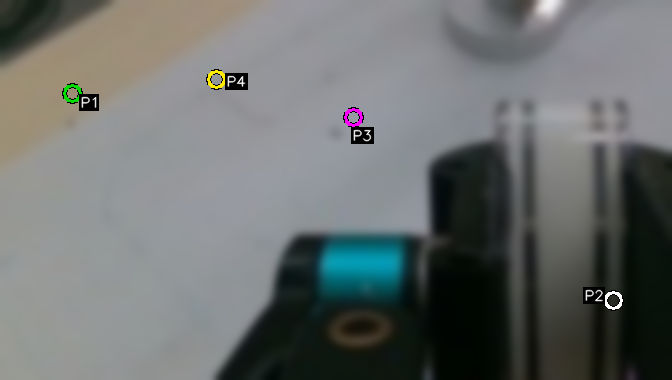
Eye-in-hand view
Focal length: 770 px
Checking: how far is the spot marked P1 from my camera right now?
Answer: about 41.3 centimeters
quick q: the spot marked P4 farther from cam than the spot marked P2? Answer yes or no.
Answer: yes
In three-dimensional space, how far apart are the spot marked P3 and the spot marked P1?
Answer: about 15.5 centimeters
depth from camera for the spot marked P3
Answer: about 34.4 centimeters
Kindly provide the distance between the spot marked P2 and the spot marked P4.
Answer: about 30.8 centimeters
